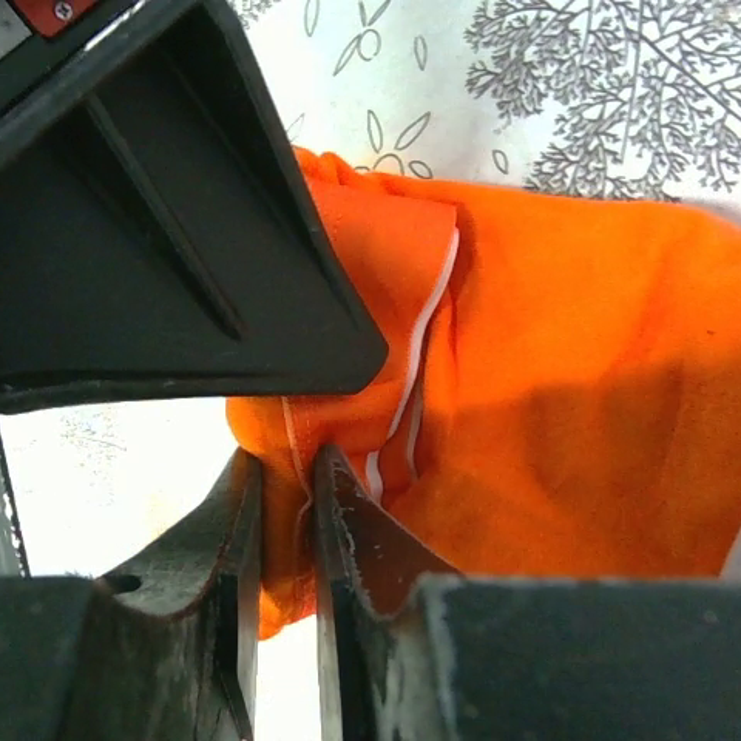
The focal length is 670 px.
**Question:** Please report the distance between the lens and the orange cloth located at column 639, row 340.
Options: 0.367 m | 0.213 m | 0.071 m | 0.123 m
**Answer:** 0.123 m

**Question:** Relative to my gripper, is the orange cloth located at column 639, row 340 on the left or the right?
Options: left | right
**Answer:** right

